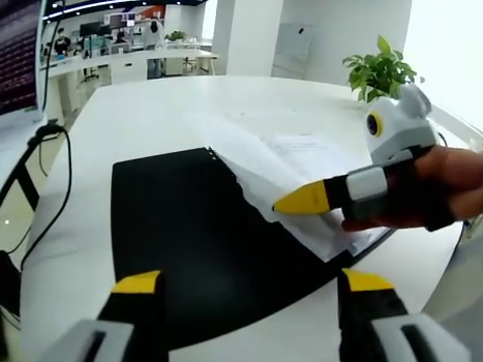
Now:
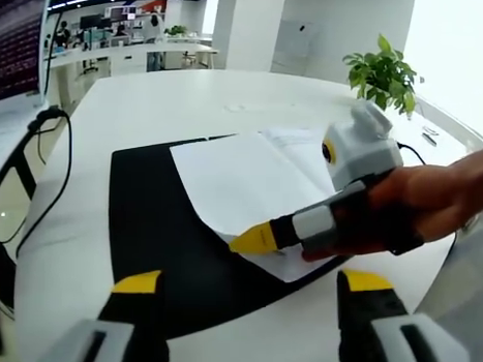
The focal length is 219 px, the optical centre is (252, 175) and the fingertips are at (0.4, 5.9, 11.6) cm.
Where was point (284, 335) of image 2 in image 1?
[290, 342]
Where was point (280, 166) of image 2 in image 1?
[283, 173]
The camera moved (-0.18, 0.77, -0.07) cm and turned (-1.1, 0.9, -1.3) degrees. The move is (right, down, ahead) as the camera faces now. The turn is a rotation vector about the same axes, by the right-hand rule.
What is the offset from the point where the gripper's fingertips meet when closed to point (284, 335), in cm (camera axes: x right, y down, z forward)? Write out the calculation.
Match in image 1: (290, 342)
Lens distortion: too large to triangulate
Depth ≈ 15.9 cm
Right of the camera ≈ 3.0 cm
Down from the camera ≈ 14.7 cm
From the fingertips = (right, down, depth) - fingertips = (3.0, 14.7, 15.9) - (0.4, 5.9, 11.6) = (2.6, 8.8, 4.3) cm
Between the fingers? no
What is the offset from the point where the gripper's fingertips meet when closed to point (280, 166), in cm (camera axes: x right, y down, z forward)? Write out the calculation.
Match in image 1: (283, 173)
Lens distortion: small
With the camera's turn undone = (283, 173) rotated by (1.1, -0.9, 1.3) degrees = (280, 169)
Parallax in y = 169 - 166 = 3 px, too small to triangulate
Depth ≈ 36.7 cm
Right of the camera ≈ 4.9 cm
Down from the camera ≈ -1.5 cm
From the fingertips = (right, down, depth) - fingertips = (4.9, -1.5, 36.7) - (0.4, 5.9, 11.6) = (4.5, -7.4, 25.1) cm
Between the fingers? no
